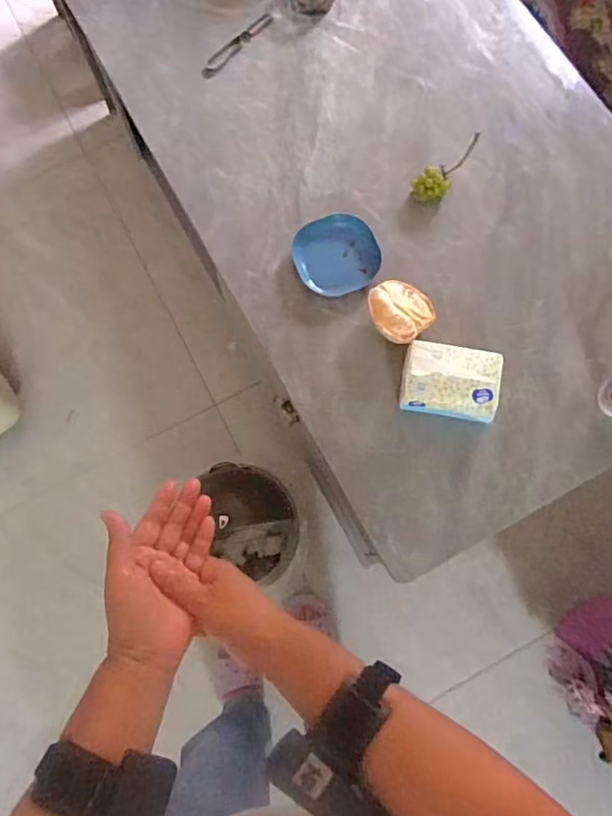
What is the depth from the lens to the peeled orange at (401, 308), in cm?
83.8
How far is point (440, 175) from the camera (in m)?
0.87
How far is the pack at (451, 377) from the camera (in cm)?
80.5
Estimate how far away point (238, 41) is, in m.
0.99
